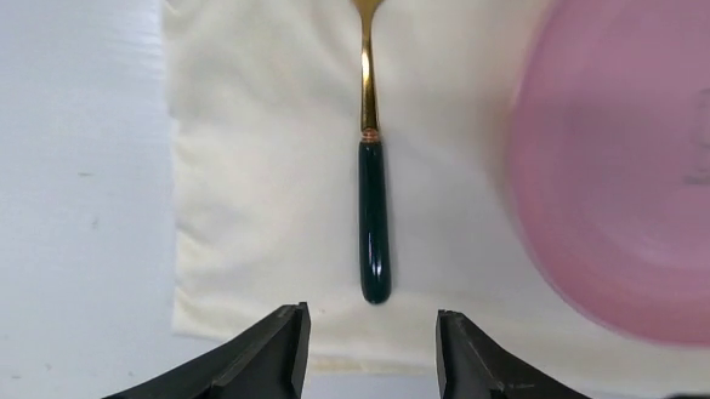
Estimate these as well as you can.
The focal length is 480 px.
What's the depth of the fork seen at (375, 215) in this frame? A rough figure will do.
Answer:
Maybe 22 cm.
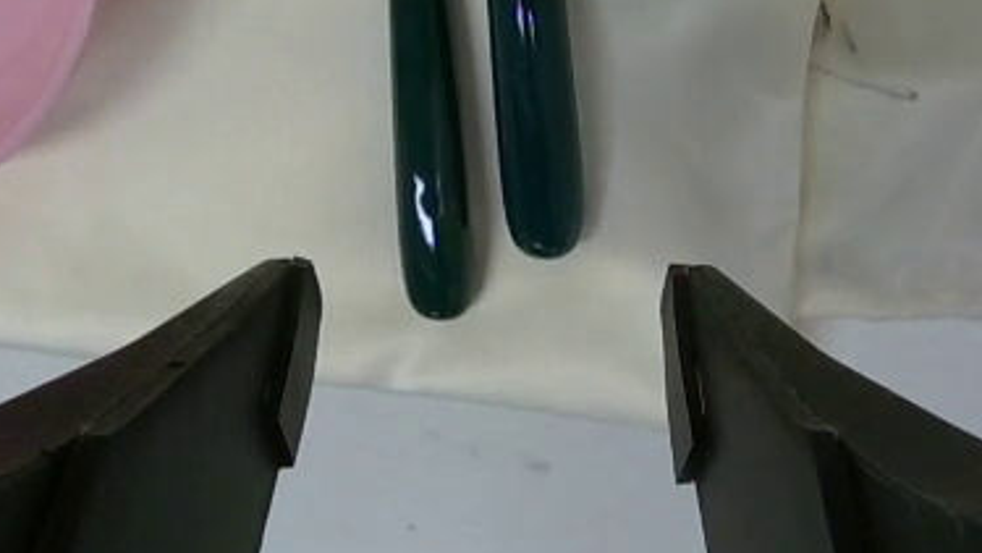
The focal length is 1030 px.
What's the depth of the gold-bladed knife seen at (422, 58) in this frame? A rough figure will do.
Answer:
Maybe 19 cm.
